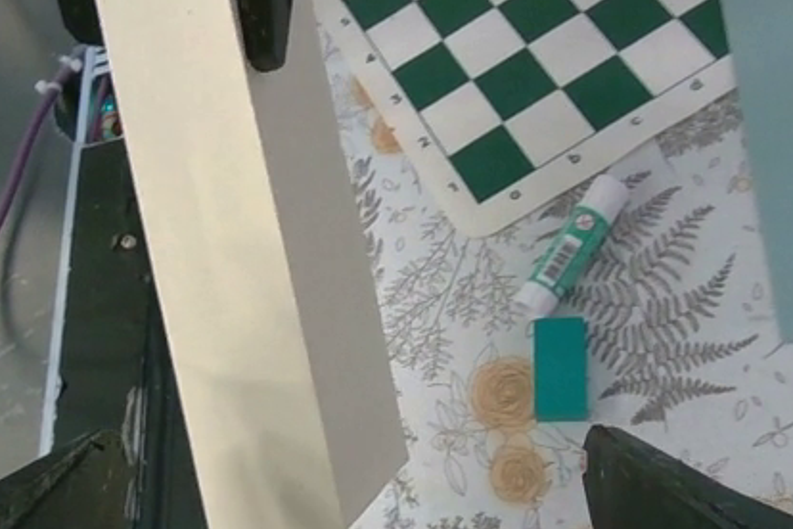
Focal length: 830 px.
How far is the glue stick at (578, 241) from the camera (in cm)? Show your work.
Real size ≈ 8.4 cm
Endpoints: (529, 313), (620, 180)
Apparent size = √((620 − 529)² + (313 − 180)²) = 161 px
Depth = focal length × real size ÷ apparent size = 830 × 8.4 ÷ 161 = 43.3 cm
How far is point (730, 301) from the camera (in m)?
0.401
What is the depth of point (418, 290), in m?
0.453
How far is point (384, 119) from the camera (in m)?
0.496
